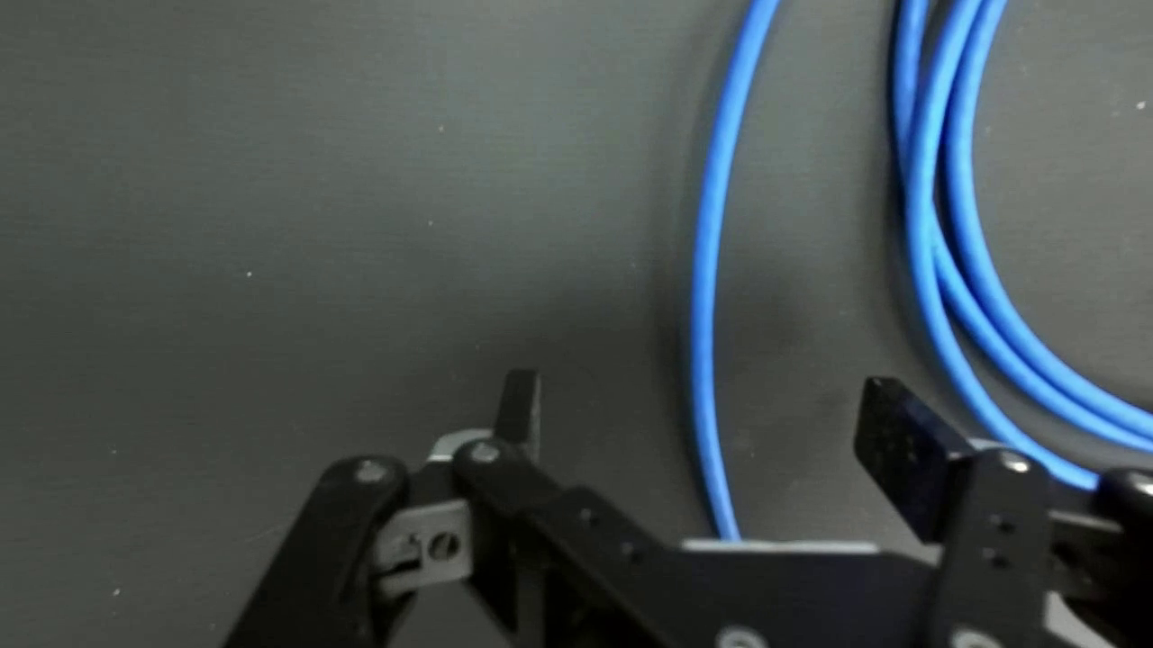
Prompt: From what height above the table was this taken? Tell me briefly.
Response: The camera is at 17.2 cm.

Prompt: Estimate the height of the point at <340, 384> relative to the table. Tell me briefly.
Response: It's 0.0 cm up.

